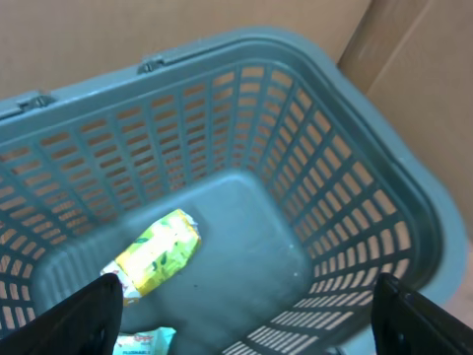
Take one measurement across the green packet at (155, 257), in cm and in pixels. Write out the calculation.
Real size ≈ 7.0 cm
Opposite edges: (139, 236), (170, 277)
Apparent size = sqrt((170 - 139)^2 + (277 - 236)^2) = 51 px
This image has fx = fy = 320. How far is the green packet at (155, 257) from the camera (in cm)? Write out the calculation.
Distance from the camera = focal length * real size / apparent size = 320 * 7.0 / 51 = 43.9 cm
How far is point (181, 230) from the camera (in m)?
0.446
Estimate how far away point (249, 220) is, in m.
0.504
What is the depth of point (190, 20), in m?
0.397
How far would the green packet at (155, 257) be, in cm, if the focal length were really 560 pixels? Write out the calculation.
Distance from the camera = focal length * real size / apparent size = 560 * 7.0 / 51 = 76.9 cm
